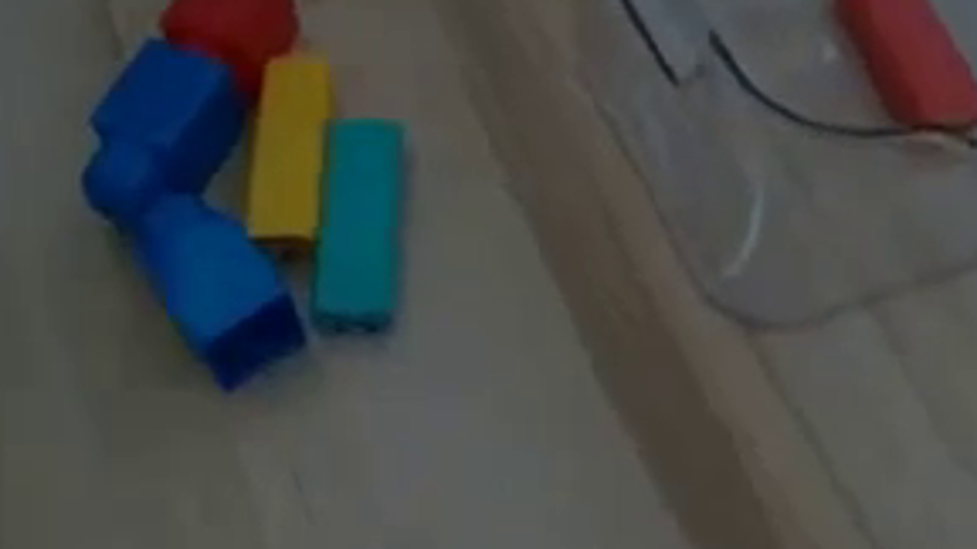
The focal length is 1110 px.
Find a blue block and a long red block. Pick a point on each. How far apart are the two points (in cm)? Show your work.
Blue block: at (171, 116), depth ≈ 35.4 cm
Long red block: at (931, 93), depth ≈ 35.7 cm
Gap in the image plane ≈ 24.6 cm
Depth gap = 35.7 − 35.4 = 0.3 cm
Distance = √(gap in the image plane² + depth gap²) = √(24.6² + 0.3²) = 24.6 cm
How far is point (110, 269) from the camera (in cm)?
36.8
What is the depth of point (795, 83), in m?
0.383
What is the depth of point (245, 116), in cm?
38.3
